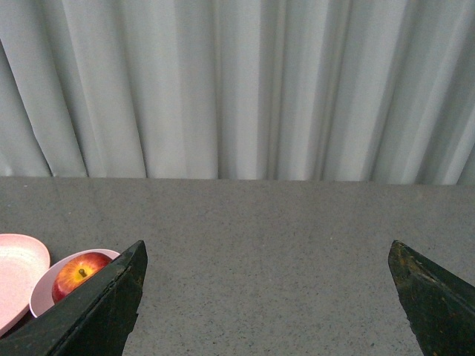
Shift needed to aim at the apple at pixel [79, 272], excluding any forward motion? Measure in centimetres. Digits only. Count right and up as positive. -20.4, -20.8
which direction should the robot hand go, and how much, to face the bowl at pixel [42, 291] straight on
Measure in centimetres. Digits only. Positive means right and up. -27.2, -25.6
How far must the end effector move forward until its tips are level with the apple at pixel [79, 272]? Measure in centimetres. Digits only. 18.0
How far ahead of your fingertips is the bowl at pixel [42, 291], counting only the way the gripper faces? Measure in centimetres. Digits only. 19.1
